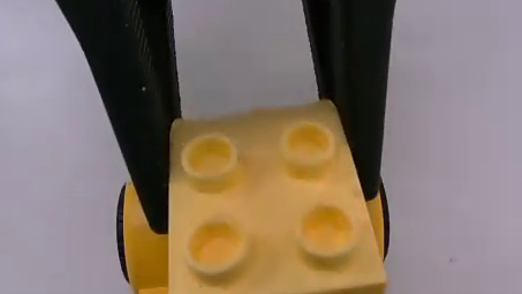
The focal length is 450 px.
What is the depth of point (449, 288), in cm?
11.6
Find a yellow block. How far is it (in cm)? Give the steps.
Location: (274, 248)
Opposite edges: (169, 236), (367, 209)
Size in the image = √((367 − 169)² + (236 − 209)²) = 200 px
Real size ≈ 3.3 cm
Distance from the camera = focal length × real size / size in the image = 450 × 3.3 / 200 = 7.4 cm
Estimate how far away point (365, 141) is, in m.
0.085
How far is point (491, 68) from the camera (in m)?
0.167
